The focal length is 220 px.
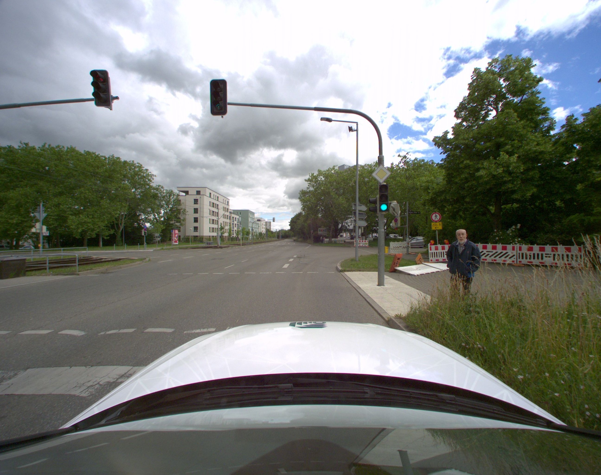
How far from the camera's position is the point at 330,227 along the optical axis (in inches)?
2040

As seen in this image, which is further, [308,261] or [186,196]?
[186,196]

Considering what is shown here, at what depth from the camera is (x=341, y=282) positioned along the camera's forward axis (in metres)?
7.64

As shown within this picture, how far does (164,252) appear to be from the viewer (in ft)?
90.2

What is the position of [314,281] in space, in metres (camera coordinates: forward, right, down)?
(7.86, 0.33, 1.57)

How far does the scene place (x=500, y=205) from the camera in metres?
14.1

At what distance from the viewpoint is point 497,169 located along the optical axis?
1091 cm

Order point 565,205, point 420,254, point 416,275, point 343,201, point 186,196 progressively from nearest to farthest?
point 416,275
point 420,254
point 565,205
point 343,201
point 186,196

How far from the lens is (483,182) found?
12.8 meters

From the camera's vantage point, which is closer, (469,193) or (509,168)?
(509,168)

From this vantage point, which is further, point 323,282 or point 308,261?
point 308,261

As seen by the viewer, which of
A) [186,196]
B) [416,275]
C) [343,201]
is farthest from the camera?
[186,196]

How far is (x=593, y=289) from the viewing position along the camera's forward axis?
8.33ft

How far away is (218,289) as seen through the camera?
6825 mm

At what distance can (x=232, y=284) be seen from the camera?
7.60 meters

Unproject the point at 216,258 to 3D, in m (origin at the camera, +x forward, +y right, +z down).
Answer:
(17.94, -7.06, 1.73)

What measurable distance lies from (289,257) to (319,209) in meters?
27.0

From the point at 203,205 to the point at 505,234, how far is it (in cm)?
7280

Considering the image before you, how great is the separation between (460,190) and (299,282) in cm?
1226

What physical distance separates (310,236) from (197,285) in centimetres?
5381

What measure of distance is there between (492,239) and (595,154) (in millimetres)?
5437

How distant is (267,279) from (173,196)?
64.7m

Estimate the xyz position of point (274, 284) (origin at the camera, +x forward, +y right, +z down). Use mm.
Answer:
(7628, -1024, 1613)
